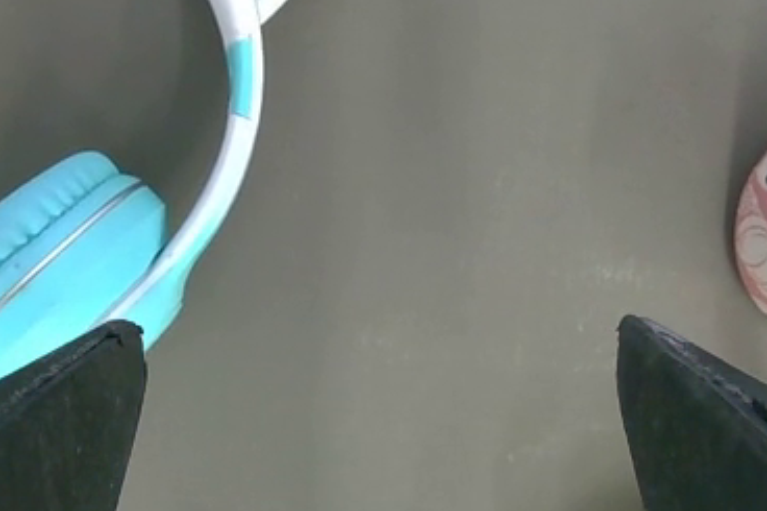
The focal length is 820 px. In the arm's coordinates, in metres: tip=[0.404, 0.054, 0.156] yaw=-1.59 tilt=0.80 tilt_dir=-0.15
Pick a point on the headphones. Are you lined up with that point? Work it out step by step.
Headphones: pixel (71, 255)
Going straight down, the gripper lands at: (328, 261)
Offset right in the picture ≈ -0.069 m
Offset up in the picture ≈ 0.011 m
Picture right, in the arm's axes = (cos(yaw), sin(yaw)) = (cos(-1.59), sin(-1.59)) = (-0.019, -1.000)
Picture up, in the arm's axes = (-sin(yaw), cos(yaw)) = (1.000, -0.019)
Move = offset right × picture right + offset up × picture up = -0.069 × (-0.019, -1.000) + 0.011 × (1.000, -0.019) = (0.012, 0.069) m
Goal = tip + move = (0.404, 0.054) + (0.012, 0.069) = (0.416, 0.123) m
Length of the move = √(0.012² + 0.069²) = 0.070 m
Lined up (within 0.02 m)? 0.070 ≥ 0.02, so no
